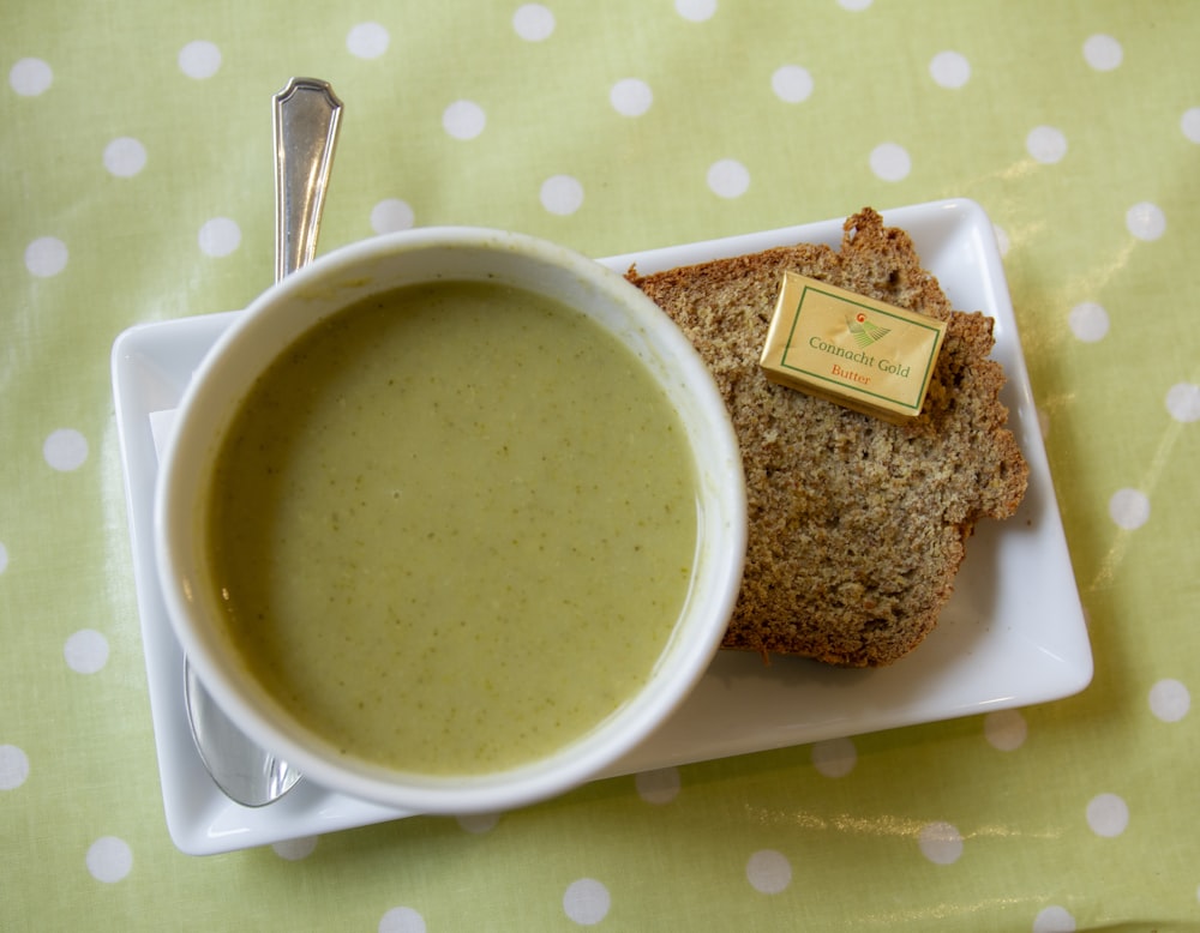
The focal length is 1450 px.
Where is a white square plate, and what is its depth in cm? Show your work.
Location: (739, 697)
Opposite edges: (142, 625), (1063, 546)
Size in the image = √((1063 − 142)² + (625 − 546)²) = 924 px
Actual size ≈ 22.9 cm
Depth = focal length × actual size / size in the image = 1450 × 22.9 / 924 = 35.9 cm
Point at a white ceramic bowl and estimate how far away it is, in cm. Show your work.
Location: (385, 276)
Opposite edges: (155, 511), (741, 487)
Size in the image = √((741 − 155)² + (511 − 487)²) = 586 px
Actual size ≈ 12.2 cm
Depth = focal length × actual size / size in the image = 1450 × 12.2 / 586 = 30.2 cm
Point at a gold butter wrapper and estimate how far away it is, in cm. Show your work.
Location: (851, 349)
Opposite edges: (772, 320), (930, 378)
Size in the image = √((930 − 772)² + (378 − 320)²) = 168 px
Actual size ≈ 4.1 cm
Depth = focal length × actual size / size in the image = 1450 × 4.1 / 168 = 35.4 cm
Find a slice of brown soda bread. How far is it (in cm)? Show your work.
Location: (847, 467)
Opposite edges: (804, 244), (891, 661)
Size in the image = √((891 − 804)² + (661 − 244)²) = 426 px
Actual size ≈ 10.6 cm
Depth = focal length × actual size / size in the image = 1450 × 10.6 / 426 = 36.1 cm
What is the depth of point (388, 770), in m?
0.303
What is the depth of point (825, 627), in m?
0.357
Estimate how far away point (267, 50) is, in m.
0.405
